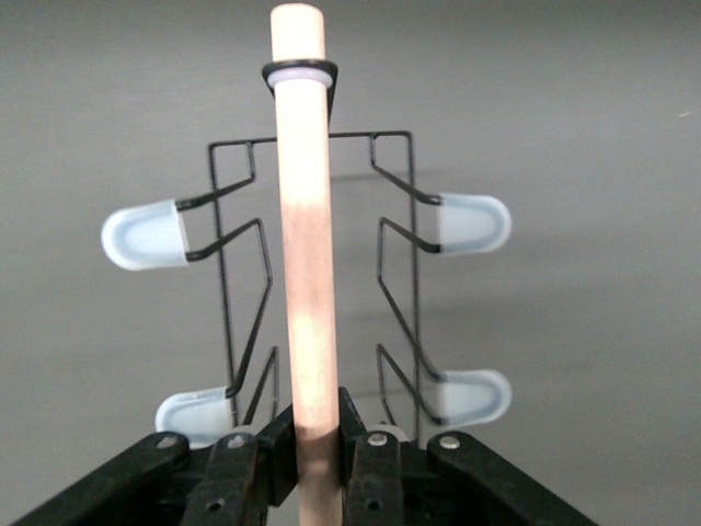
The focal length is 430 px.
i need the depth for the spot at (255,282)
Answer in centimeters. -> 45.4 centimeters
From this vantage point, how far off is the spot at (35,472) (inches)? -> 19.1 inches
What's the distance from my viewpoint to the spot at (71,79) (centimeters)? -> 40.3 centimeters
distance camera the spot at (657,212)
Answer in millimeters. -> 465 millimeters
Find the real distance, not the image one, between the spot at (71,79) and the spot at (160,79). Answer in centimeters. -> 8.3 centimeters
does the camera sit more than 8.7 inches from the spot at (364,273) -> yes
